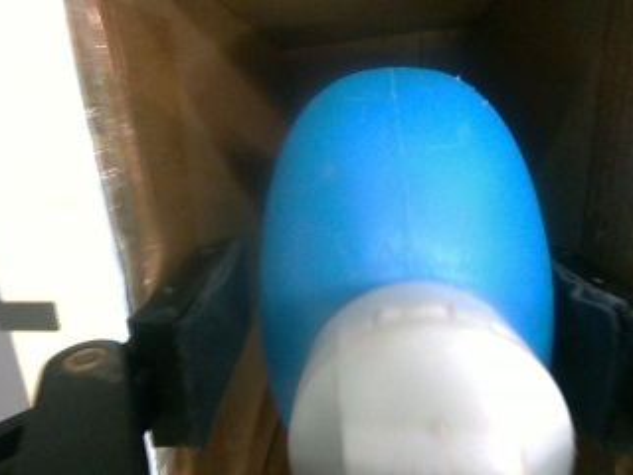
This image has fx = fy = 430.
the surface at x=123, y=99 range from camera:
3.1 inches
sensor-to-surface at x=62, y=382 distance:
2.4 inches
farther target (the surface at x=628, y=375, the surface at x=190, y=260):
The surface at x=190, y=260
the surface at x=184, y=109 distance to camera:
4.0 inches
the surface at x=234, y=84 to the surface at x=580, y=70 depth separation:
1.2 inches
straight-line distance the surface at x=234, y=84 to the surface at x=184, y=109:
1.4 inches
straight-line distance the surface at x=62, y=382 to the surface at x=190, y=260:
1.2 inches
